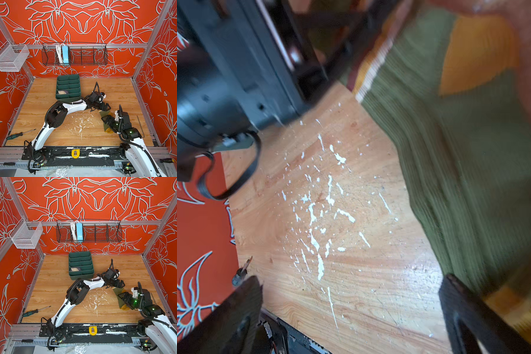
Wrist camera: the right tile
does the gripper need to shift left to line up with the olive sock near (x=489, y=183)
no
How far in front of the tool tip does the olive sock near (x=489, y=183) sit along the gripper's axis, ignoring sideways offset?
38 mm
